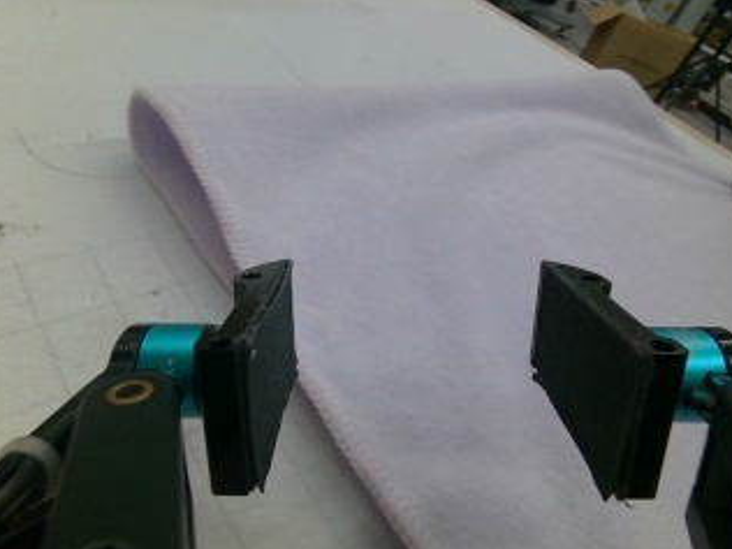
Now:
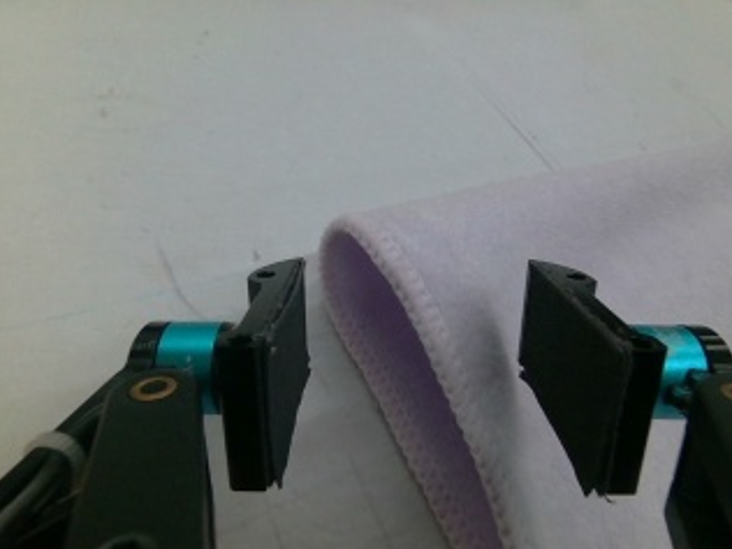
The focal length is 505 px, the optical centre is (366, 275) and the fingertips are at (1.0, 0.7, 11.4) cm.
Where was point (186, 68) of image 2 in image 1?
[37, 33]
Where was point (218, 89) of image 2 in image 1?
[64, 47]
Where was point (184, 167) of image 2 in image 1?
[34, 89]
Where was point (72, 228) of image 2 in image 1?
out of view
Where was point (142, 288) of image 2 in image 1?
out of view
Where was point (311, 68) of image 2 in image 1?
[141, 38]
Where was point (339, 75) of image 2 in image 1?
[163, 43]
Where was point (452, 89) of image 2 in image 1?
[255, 55]
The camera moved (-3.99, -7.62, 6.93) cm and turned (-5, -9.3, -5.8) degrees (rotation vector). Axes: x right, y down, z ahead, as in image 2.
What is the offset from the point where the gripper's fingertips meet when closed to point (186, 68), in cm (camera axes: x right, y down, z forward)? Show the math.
Same point in image 1: (37, 33)
Lens distortion: small
Corrected for the turn = (37, 33) rotated by (5, 9.3, 5.8) degrees = (157, -28)
Parallax in y = -28 − 68 = -96 px
Pixels from centre = -28 − 275 = -303 px
Depth = (focal length × move down − pixels from centre × move ahead) ÷ parallax = (505 × (-7.62) − (-303) × 6.93) ÷ (-96) = (-3848.1 − (-2099.79)) ÷ (-96) = -1748.31 ÷ (-96) = 18.2 cm
Right of the camera = (x − centre x) × depth ÷ focal length = (186 − 366) × 18.2 ÷ 505 = -6.5 cm
Down from the camera = (y − centre y) × depth ÷ focal length = (68 − 275) × 18.2 ÷ 505 = -7.5 cm
From the fingertips = (right, down, depth) − fingertips = (-6.5, -7.5, 18.2) − (1.0, 0.7, 11.4) = (-7.5, -8.2, 6.8) cm
Between the fingers? no
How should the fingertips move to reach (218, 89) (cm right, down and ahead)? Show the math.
Same point in image 1: (64, 47)
Lens distortion: small
Corrected for the turn = (64, 47) rotated by (5, 9.3, 5.8) degrees = (181, -13)
Parallax in y = -13 − 89 = -102 px
Pixels from centre = -13 − 275 = -288 px
Depth = (focal length × move down − pixels from centre × move ahead) ÷ parallax = (505 × (-7.62) − (-288) × 6.93) ÷ (-102) = (-3848.1 − (-1995.84)) ÷ (-102) = -1852.26 ÷ (-102) = 18.2 cm
Right of the camera = (x − centre x) × depth ÷ focal length = (218 − 366) × 18.2 ÷ 505 = -5.3 cm
Down from the camera = (y − centre y) × depth ÷ focal length = (89 − 275) × 18.2 ÷ 505 = -6.7 cm
From the fingertips = (right, down, depth) − fingertips = (-5.3, -6.7, 18.2) − (1.0, 0.7, 11.4) = (-6.3, -7.4, 6.8) cm
Between the fingers? no
